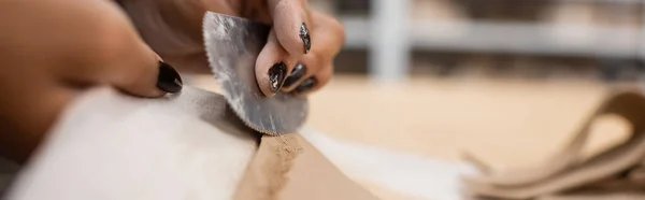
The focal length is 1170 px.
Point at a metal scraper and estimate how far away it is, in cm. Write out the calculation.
Position in the image: (241, 75)
Edge pixels: (210, 12), (283, 133)
Size in the image = sqrt((283 - 210)**2 + (133 - 12)**2) = 141 px
Physical size ~ 8.0 cm
Depth = focal length * physical size / size in the image = 1170 * 8.0 / 141 = 66.4 cm
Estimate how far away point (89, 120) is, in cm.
56.8
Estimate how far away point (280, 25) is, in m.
0.699
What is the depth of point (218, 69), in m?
0.635
